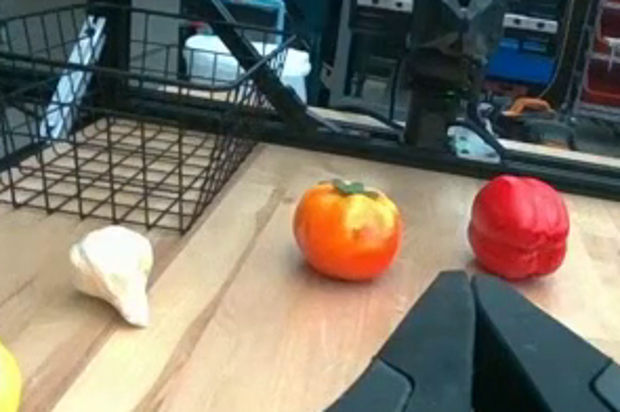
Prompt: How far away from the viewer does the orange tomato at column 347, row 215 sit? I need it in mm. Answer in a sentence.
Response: The distance between the lens and the orange tomato at column 347, row 215 is 471 mm.

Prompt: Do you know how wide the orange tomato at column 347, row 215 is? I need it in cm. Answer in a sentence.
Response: To grasp the orange tomato at column 347, row 215, the gripper must open about 7.4 cm.

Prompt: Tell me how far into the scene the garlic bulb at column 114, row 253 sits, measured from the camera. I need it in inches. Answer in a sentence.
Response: The garlic bulb at column 114, row 253 is at a depth of 15.9 in.

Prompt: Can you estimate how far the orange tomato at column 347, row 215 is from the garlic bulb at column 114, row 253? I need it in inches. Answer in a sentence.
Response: The real-world distance between the garlic bulb at column 114, row 253 and the orange tomato at column 347, row 215 is approximately 5.9 in.

